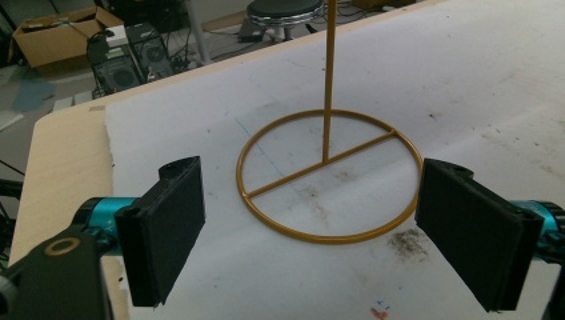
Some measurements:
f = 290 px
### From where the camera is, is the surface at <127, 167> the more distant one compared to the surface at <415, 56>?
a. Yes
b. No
b.

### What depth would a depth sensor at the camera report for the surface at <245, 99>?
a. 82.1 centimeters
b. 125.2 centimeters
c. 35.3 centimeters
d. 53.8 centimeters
c.

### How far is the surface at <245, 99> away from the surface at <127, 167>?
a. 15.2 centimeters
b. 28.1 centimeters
a.

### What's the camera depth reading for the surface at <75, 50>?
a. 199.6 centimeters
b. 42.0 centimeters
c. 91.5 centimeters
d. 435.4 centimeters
a.

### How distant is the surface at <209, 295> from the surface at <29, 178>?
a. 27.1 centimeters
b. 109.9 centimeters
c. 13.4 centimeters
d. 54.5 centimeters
a.

